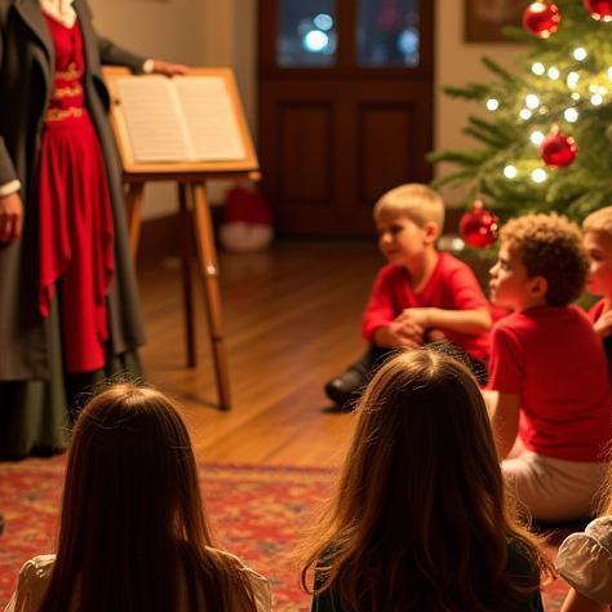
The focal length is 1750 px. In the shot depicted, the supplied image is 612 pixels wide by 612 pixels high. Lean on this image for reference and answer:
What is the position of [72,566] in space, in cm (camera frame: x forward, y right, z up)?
(217, -29, -32)

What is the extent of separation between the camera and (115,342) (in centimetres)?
512

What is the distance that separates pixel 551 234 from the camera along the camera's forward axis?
393 cm

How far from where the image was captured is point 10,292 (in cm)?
479

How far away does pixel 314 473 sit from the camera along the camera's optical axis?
4644 mm

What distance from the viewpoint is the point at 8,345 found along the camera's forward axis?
4.79 meters

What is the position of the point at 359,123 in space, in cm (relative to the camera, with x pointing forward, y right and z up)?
(1047, 32, 109)

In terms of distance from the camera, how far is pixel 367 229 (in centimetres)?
1051

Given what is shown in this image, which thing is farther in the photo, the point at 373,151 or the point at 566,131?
the point at 373,151

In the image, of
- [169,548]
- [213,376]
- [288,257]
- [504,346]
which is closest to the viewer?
[169,548]

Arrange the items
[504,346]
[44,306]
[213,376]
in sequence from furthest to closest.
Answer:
[213,376], [44,306], [504,346]

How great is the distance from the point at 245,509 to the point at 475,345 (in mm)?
1042

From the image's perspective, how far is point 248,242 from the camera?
32.9 feet

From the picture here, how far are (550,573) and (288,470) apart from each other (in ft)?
7.62

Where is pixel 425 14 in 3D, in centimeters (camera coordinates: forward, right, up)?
(1036, 70, 172)

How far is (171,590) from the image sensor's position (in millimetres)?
2162

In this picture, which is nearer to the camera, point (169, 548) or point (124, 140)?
point (169, 548)

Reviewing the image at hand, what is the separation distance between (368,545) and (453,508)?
117mm

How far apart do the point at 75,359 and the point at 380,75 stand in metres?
5.77

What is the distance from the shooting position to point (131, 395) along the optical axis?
216cm

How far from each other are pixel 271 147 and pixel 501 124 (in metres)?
5.49

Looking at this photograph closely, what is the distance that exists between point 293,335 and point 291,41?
12.9 ft

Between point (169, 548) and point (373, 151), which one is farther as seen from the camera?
point (373, 151)
